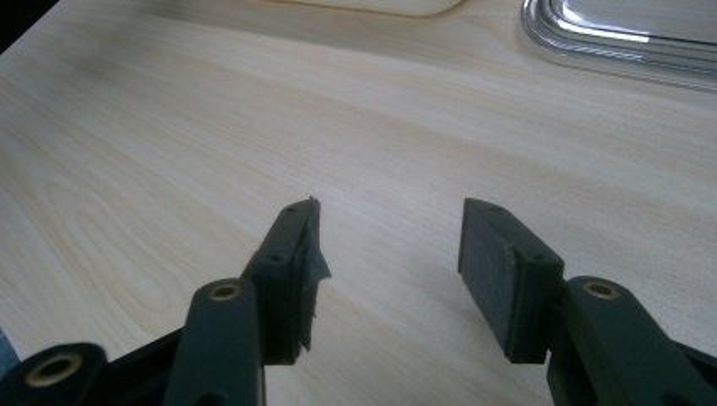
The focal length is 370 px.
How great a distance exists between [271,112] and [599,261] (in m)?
0.168

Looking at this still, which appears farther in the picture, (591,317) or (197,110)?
(197,110)

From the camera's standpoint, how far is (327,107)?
0.193 m

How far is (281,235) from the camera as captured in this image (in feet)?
0.280

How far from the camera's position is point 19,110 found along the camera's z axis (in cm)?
30.0

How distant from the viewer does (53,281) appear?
0.200 m

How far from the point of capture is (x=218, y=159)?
20.1cm

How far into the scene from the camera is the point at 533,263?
2.75 inches

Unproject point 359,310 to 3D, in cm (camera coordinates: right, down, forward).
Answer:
(0.1, 4.1, 14.0)

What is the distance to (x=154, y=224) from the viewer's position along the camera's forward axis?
0.195 m

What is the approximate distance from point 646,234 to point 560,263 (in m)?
0.077

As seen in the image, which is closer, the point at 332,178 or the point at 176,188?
the point at 332,178

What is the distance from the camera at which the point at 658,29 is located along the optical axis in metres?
0.149

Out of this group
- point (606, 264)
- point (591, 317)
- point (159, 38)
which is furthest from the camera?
point (159, 38)

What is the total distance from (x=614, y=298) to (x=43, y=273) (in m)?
0.265

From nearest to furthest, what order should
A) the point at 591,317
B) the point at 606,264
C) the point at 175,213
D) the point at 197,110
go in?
the point at 591,317 < the point at 606,264 < the point at 175,213 < the point at 197,110

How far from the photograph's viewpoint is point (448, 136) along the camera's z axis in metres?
0.162

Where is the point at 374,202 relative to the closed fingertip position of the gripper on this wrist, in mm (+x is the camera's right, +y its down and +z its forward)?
(-2, -7, 47)

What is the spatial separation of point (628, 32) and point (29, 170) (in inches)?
14.29

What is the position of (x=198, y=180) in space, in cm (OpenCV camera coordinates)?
(-8.6, -1.2, 19.9)

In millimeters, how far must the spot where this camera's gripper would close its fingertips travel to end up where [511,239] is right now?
42

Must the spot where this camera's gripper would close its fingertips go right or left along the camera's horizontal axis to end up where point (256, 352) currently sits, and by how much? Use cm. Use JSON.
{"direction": "left", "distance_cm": 2.4}

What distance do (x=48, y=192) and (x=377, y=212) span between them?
22.7 cm

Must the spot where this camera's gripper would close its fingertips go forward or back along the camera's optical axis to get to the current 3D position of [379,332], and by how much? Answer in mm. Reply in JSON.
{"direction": "forward", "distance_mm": 22}

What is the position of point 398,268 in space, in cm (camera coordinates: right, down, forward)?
(1.6, 2.5, 14.3)

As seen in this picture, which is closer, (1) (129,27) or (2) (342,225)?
(2) (342,225)

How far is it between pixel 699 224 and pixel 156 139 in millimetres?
263
